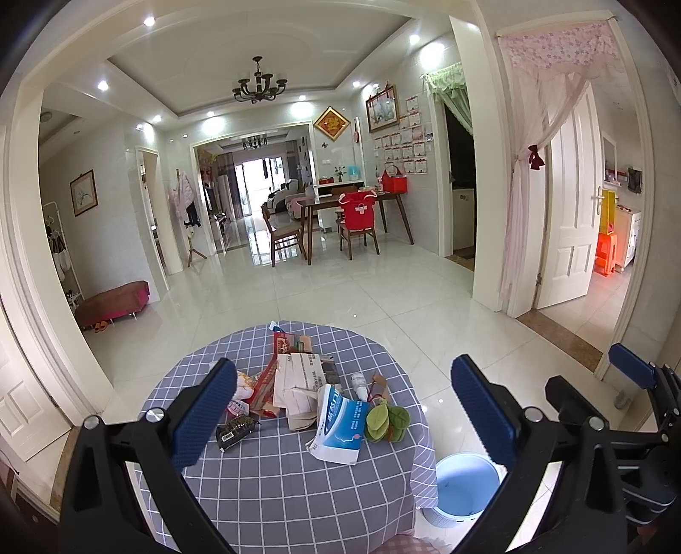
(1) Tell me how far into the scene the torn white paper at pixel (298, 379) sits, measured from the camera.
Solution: ~419 millimetres.
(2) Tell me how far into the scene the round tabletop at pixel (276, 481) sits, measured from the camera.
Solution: ~278 millimetres.
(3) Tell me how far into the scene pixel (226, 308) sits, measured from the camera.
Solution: ~2342 millimetres.
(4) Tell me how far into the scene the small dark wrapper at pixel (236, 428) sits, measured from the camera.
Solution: ~352 millimetres.
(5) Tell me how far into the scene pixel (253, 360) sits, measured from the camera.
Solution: ~537 millimetres.
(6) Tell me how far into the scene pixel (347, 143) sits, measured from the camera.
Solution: ~4265 millimetres.
